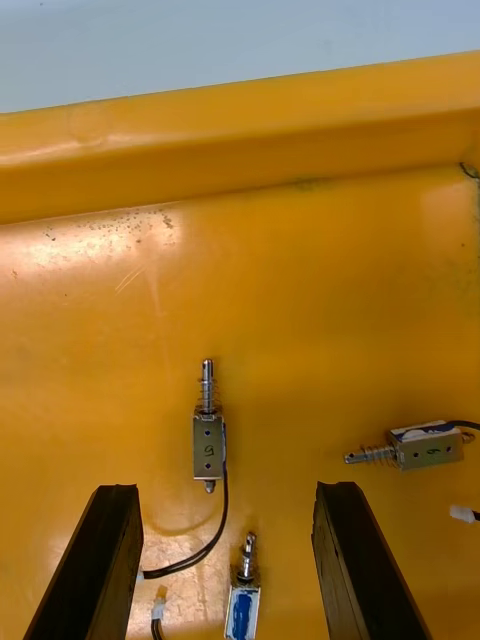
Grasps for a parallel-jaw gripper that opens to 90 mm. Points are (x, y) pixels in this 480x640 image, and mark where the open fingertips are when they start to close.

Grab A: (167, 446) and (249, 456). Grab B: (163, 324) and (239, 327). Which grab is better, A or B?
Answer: A

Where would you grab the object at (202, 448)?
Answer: [[170, 414], [249, 414]]

